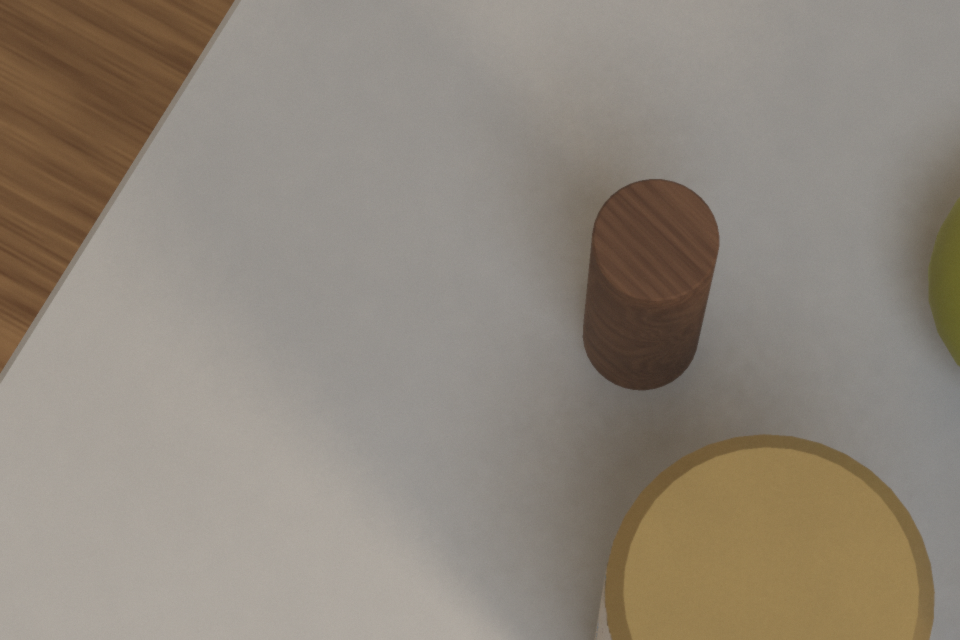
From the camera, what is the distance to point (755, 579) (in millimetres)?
789

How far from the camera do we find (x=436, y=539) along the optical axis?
0.90 meters

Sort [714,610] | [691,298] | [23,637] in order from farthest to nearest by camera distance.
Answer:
1. [23,637]
2. [691,298]
3. [714,610]

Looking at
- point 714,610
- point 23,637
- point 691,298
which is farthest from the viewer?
point 23,637

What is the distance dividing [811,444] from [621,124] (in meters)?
0.16

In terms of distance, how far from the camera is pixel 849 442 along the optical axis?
0.91 m

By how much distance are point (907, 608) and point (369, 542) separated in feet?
0.56

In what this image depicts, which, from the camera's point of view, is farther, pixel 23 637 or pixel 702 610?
pixel 23 637

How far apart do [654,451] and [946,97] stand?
124 mm

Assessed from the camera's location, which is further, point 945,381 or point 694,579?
point 945,381

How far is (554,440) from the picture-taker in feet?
2.99

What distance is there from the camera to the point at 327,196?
36.54 inches

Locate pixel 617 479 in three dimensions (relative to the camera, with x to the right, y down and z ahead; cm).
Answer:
(3.5, 4.1, 90.8)

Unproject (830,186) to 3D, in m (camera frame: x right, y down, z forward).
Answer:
(0.092, -0.035, 0.928)

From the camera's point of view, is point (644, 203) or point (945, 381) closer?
point (644, 203)

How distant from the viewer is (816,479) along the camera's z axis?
31.30 inches

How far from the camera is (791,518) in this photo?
0.79 meters

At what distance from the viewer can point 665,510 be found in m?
0.79

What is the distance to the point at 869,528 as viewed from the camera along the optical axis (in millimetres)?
792

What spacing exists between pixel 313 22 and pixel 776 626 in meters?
0.24

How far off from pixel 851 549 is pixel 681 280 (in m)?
0.08

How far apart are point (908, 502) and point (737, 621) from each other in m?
0.13

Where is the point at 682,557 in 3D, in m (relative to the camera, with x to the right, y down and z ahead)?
(0.045, 0.053, 0.790)
